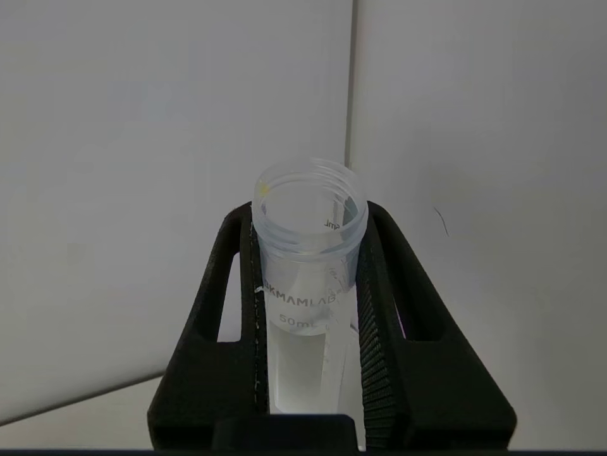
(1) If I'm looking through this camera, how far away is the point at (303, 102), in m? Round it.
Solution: About 0.30 metres from the camera.
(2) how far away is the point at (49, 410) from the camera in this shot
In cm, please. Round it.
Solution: It's about 41 centimetres away.
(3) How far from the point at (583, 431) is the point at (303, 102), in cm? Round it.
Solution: It comes to 24 centimetres.
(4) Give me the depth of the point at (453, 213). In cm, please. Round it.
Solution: That's 24 centimetres.
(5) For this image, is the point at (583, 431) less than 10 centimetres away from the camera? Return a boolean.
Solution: false
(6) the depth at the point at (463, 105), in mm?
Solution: 209 millimetres or so.
